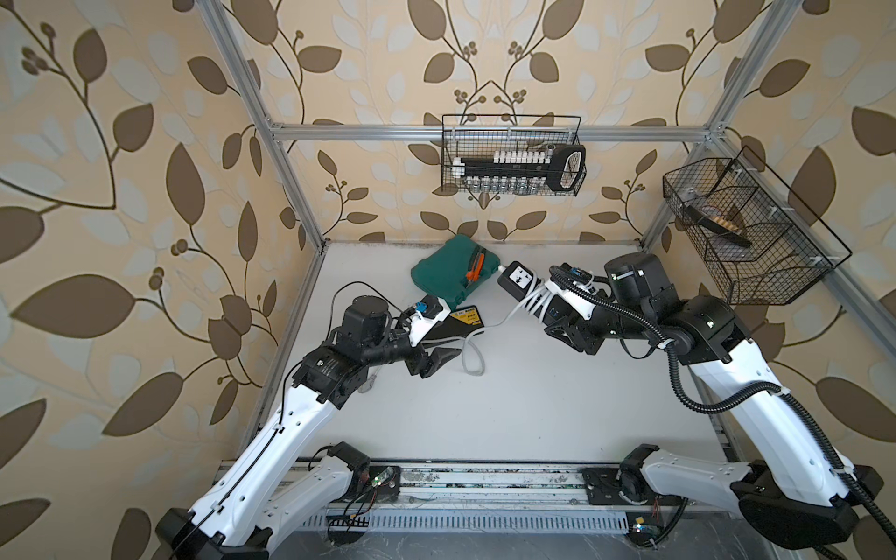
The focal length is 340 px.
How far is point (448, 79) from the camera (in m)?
0.85
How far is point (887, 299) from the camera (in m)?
0.56
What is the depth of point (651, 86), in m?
0.85
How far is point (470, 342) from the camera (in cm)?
96.8
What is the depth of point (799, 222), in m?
0.69
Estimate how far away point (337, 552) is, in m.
0.68
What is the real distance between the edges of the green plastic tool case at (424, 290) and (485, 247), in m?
0.23
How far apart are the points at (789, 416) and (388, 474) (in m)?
0.71
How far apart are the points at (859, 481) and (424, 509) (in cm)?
67.7
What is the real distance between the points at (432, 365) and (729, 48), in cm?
97.3
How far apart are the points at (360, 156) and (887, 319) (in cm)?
115.3
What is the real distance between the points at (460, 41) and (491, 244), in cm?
62.9
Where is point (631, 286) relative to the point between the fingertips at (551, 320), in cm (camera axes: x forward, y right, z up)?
-18.3, 6.2, 7.1
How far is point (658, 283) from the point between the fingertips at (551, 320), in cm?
22.9
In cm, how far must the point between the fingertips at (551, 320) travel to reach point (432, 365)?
23.8
